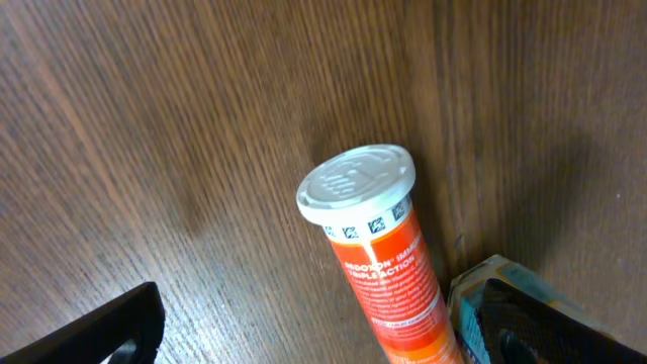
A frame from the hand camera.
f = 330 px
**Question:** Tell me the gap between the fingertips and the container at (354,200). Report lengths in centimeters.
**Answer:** 3.2 centimeters.

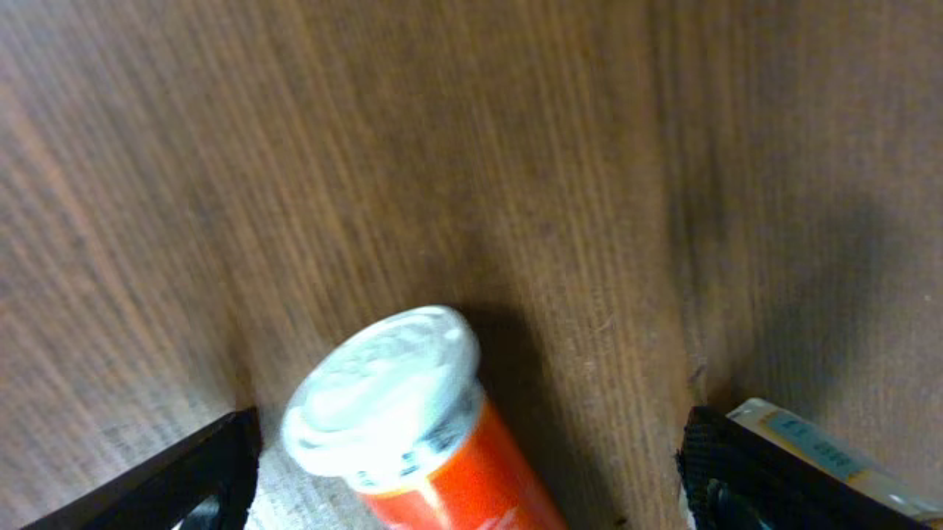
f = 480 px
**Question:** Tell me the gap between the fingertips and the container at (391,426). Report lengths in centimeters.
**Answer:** 2.0 centimeters.

